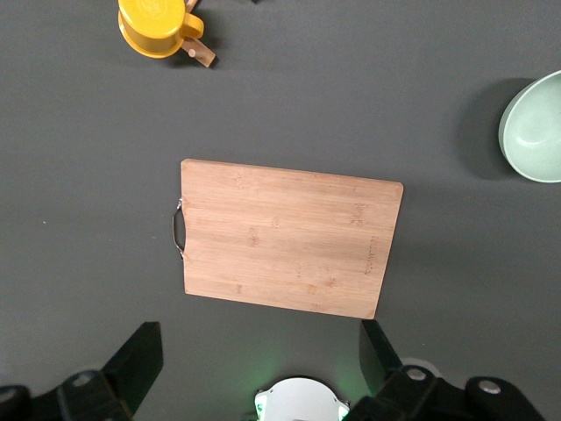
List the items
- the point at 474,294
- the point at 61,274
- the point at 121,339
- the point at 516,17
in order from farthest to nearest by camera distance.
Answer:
1. the point at 121,339
2. the point at 61,274
3. the point at 474,294
4. the point at 516,17

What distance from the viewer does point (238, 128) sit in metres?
0.493

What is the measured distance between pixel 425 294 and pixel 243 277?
11.93 inches

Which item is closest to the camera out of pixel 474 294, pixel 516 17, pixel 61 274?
pixel 516 17

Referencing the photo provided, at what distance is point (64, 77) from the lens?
0.492m

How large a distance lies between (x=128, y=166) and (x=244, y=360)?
1.344 ft

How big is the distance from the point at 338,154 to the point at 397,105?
0.102 m

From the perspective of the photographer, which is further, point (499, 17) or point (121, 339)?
point (121, 339)

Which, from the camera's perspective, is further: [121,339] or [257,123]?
[121,339]

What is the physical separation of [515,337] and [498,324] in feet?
0.135

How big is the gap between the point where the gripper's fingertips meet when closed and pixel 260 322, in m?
0.468

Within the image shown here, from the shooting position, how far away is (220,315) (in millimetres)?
616

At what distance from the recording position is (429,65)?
0.438 meters

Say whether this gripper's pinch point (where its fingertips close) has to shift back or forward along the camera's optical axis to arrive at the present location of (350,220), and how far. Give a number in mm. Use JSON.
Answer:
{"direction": "forward", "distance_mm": 349}

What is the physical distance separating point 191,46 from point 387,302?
1.590ft

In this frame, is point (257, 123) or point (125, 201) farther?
point (125, 201)

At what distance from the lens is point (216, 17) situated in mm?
444

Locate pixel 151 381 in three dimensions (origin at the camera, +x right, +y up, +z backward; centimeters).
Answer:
(-5.5, -6.9, -14.0)

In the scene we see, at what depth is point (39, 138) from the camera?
53.0 centimetres

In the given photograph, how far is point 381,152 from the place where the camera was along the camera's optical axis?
484 millimetres

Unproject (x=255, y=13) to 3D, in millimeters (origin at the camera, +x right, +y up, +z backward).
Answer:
(-36, 260, -438)

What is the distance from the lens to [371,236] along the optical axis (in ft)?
1.702

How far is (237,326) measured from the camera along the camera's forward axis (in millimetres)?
621

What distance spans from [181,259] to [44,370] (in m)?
0.442

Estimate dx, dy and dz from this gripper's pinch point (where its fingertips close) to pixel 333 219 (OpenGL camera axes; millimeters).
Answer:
(87, 54, -352)

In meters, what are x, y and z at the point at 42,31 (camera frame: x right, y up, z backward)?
(-0.337, 0.257, -0.473)

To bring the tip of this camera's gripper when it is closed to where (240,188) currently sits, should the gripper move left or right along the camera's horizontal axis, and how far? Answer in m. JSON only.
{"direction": "left", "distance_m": 0.054}
